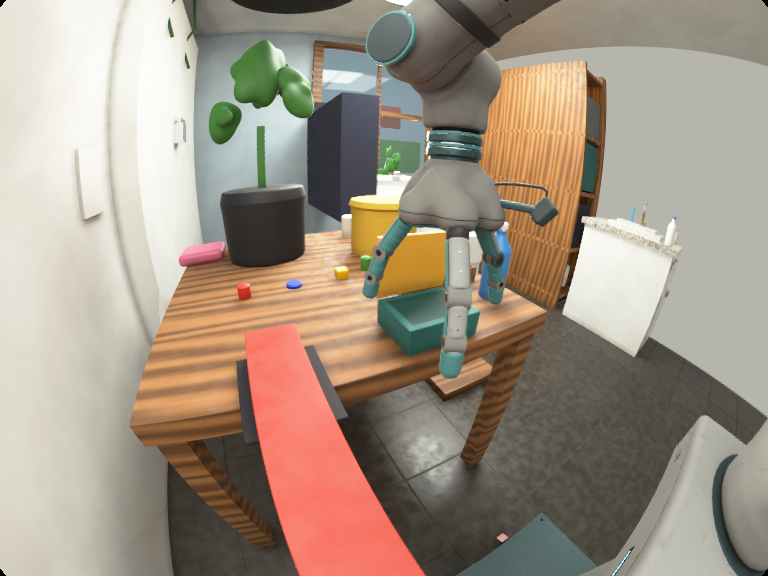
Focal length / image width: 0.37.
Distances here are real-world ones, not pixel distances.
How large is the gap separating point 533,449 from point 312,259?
129.1 centimetres

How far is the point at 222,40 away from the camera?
67.37 inches

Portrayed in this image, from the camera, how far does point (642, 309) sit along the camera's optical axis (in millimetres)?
1523

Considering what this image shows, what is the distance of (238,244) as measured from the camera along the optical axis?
3.004 ft

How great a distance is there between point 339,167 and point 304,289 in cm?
125.8

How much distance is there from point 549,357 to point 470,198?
73.50 inches

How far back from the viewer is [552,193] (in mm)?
2116

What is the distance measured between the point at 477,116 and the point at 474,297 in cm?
61.1

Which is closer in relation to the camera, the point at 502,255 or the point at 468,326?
the point at 502,255

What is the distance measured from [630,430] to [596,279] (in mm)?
1261

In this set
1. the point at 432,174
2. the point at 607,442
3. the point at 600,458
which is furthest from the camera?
the point at 607,442

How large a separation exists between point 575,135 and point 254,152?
290.7 centimetres

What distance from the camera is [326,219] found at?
3.02 meters

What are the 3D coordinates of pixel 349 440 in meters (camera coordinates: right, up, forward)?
(-0.155, -0.683, 1.154)

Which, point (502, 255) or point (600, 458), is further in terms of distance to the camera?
point (600, 458)

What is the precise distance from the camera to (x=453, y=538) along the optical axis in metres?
0.73

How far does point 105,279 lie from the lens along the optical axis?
727mm

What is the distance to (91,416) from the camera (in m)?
0.47

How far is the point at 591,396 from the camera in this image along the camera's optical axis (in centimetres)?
132.1

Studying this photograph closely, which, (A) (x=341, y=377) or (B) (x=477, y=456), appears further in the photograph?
(B) (x=477, y=456)

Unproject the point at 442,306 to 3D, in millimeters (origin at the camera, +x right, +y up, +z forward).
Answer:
(127, -40, 611)

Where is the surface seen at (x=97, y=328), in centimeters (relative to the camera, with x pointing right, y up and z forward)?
(-98.7, -13.9, 62.7)

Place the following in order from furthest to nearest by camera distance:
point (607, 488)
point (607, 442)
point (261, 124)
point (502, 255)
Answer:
point (261, 124), point (607, 442), point (607, 488), point (502, 255)
